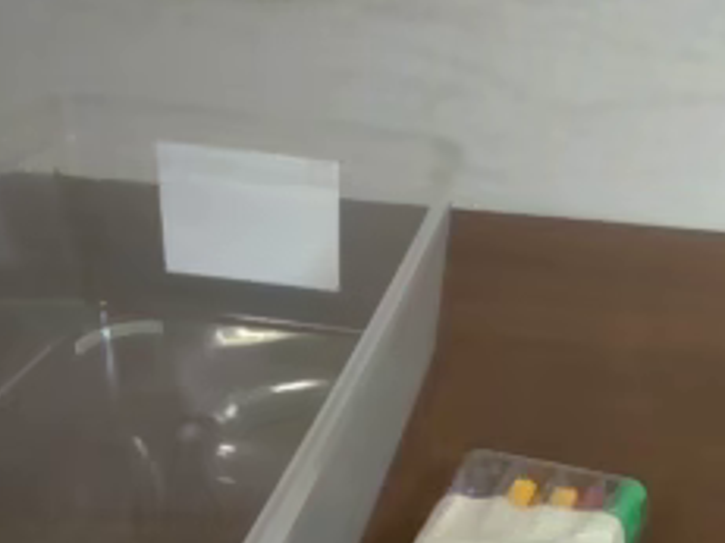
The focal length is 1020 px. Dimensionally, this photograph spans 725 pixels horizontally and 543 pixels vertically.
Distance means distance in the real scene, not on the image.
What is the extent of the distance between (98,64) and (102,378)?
0.813 feet

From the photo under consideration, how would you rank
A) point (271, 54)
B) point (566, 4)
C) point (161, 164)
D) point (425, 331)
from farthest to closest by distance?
point (271, 54) > point (566, 4) > point (161, 164) > point (425, 331)

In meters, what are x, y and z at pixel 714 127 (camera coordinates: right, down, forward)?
(0.207, -0.087, 0.585)

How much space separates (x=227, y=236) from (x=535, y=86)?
0.212m

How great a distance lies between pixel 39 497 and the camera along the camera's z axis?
0.399m

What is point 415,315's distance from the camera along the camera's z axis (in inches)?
15.38

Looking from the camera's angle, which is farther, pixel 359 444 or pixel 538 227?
pixel 538 227

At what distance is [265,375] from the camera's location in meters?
0.471

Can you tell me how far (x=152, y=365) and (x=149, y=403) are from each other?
0.032 m

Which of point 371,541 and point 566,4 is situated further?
point 566,4

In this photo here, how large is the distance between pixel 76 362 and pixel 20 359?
0.88 inches

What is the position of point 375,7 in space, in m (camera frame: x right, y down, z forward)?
(0.010, -0.148, 0.602)

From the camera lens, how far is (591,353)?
18.97 inches

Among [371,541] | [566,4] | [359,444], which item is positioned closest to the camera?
[359,444]

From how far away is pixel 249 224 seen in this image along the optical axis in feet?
1.611

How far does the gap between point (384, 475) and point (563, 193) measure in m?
0.282

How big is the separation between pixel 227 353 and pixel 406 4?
23.3cm

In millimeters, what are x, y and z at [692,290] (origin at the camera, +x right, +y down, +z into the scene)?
(179, 9, 539)

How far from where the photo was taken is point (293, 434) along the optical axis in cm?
43.0

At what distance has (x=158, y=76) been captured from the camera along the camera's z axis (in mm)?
648

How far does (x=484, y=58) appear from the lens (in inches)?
23.60

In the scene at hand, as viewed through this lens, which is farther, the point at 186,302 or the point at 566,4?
the point at 566,4

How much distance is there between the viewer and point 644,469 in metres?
0.398
